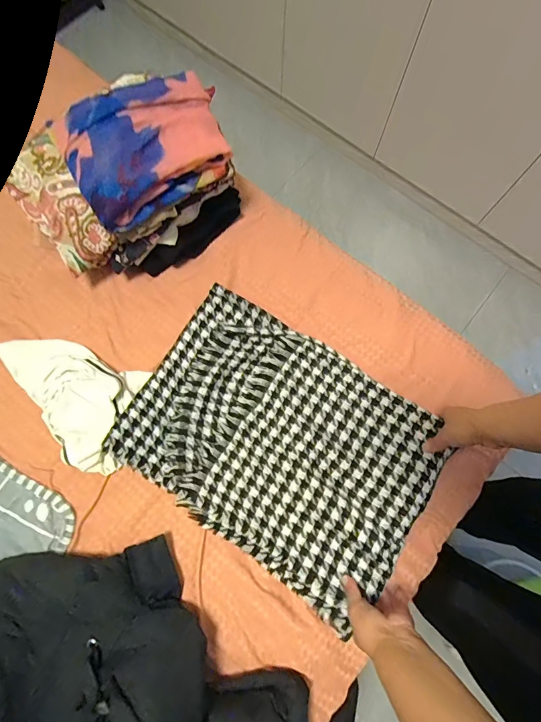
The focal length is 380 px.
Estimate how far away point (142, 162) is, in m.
0.537
